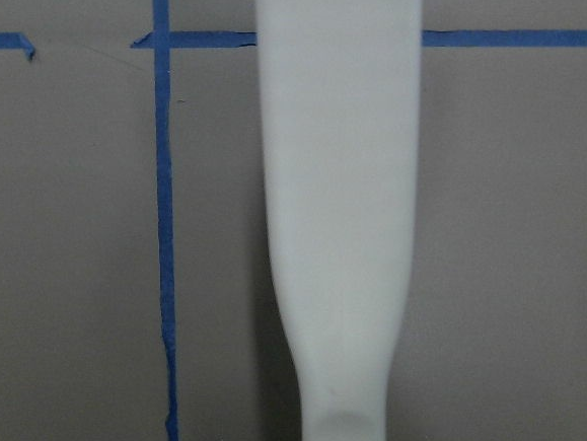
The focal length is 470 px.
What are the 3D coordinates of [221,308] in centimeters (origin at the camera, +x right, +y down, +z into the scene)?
(-4.9, 6.0, 31.8)

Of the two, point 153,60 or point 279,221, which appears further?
point 153,60

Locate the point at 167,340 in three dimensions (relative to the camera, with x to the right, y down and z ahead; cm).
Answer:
(-8.6, 8.2, 32.3)

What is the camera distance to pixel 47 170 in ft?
1.01

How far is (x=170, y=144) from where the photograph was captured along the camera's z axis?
30.4 cm

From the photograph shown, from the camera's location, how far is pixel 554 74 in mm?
291

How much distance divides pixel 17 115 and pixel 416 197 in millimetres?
262

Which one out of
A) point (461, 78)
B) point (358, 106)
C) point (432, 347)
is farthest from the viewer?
point (432, 347)

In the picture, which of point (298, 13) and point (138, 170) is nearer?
point (298, 13)

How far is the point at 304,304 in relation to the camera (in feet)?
0.55

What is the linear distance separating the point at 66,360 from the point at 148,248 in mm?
100

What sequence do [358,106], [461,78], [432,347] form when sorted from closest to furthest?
[358,106], [461,78], [432,347]

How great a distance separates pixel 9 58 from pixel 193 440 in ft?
0.93

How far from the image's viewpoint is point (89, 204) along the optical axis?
12.24 inches

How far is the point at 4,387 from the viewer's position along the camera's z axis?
0.33m

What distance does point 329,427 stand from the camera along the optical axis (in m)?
0.16

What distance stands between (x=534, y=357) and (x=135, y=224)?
28.4cm

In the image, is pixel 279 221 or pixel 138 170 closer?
pixel 279 221

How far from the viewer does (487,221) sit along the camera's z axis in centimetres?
30.5

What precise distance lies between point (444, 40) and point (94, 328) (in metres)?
0.30

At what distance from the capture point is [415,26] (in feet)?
0.55

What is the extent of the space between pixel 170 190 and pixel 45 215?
8.6cm

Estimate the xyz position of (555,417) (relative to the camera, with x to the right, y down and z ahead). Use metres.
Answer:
(0.182, 0.137, 0.323)
